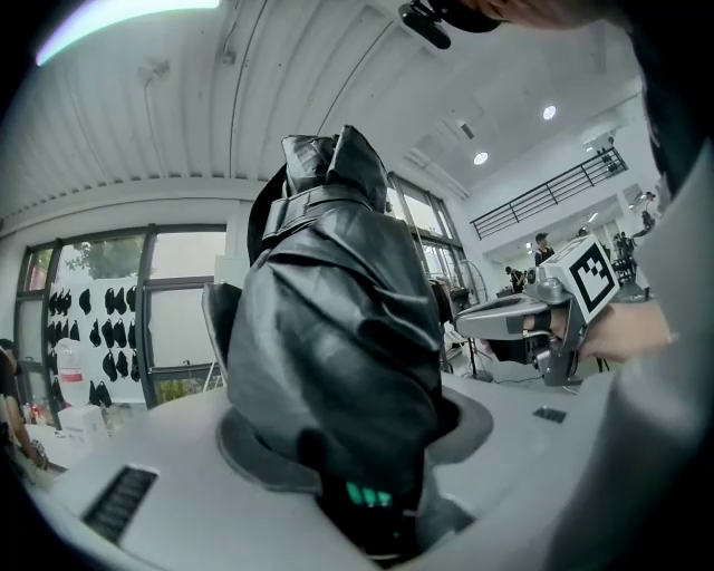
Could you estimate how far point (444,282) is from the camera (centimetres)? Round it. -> 258cm
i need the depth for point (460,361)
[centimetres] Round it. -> 232cm
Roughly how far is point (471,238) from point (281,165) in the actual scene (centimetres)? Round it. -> 614cm
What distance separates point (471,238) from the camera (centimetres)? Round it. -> 521cm
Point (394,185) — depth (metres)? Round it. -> 3.85m
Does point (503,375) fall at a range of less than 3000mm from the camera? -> Yes
